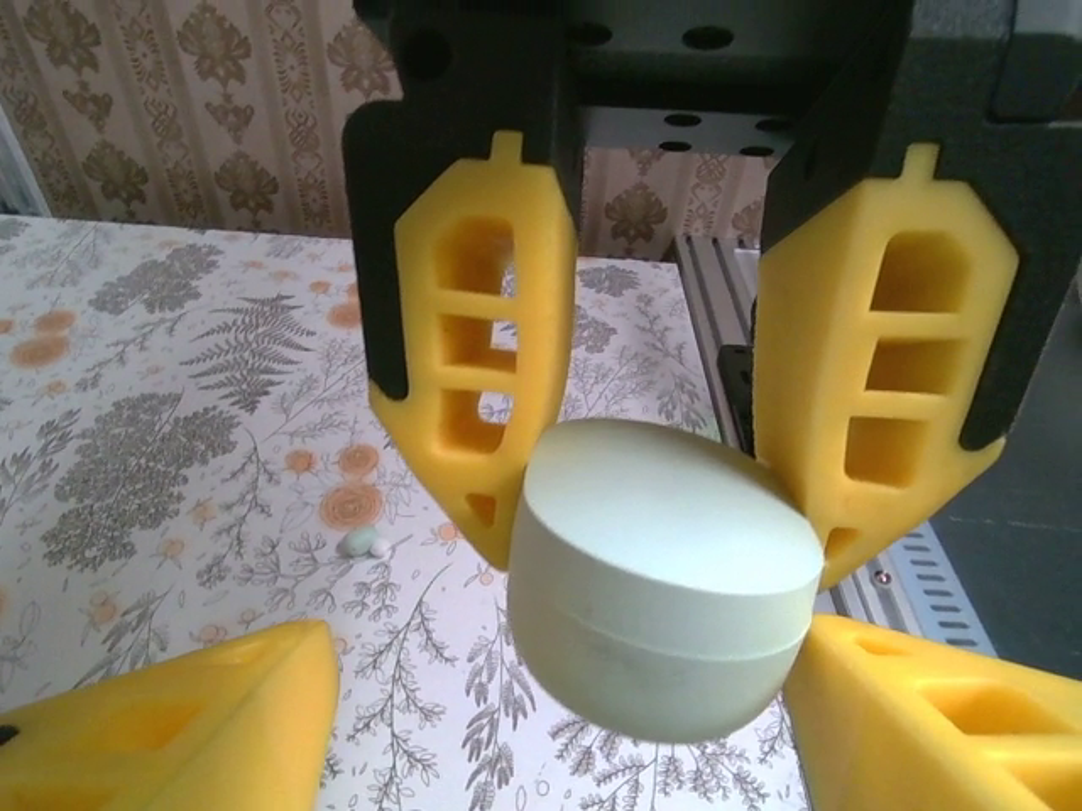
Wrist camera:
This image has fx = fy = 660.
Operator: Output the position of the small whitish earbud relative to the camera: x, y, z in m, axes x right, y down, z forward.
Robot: (-0.108, 0.082, 0.390)
